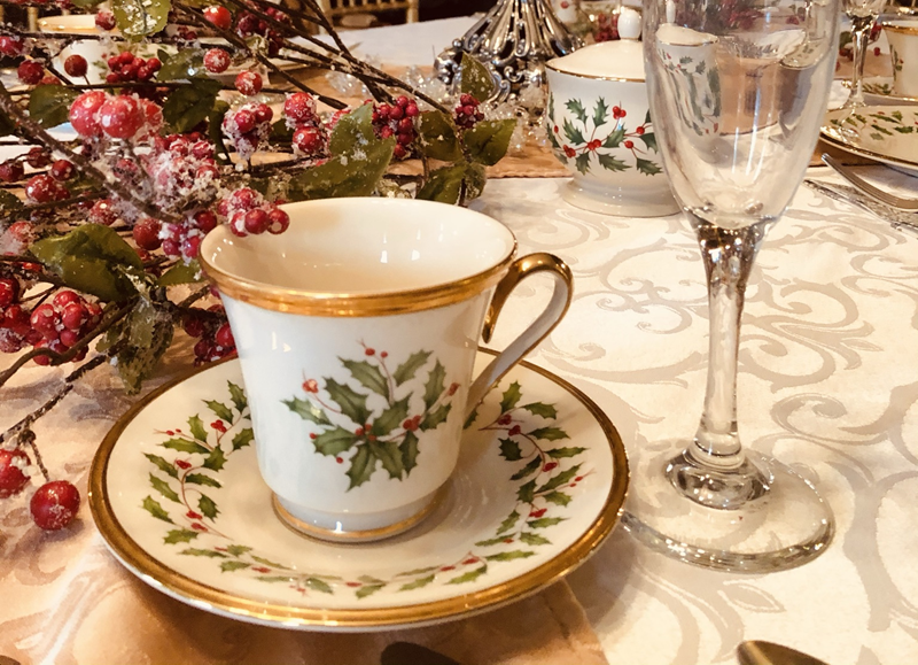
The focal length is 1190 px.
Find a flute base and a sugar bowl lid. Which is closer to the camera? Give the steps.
Flute base: pixel (732, 528), depth: about 34.4 cm
Sugar bowl lid: pixel (608, 54), depth: about 57.9 cm
Comparison: 34.4 < 57.9
Closer: flute base
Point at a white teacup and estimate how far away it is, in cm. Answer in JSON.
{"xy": [370, 350], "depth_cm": 31.3}
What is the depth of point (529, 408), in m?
0.383
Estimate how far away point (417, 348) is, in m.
0.318
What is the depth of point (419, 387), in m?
0.325
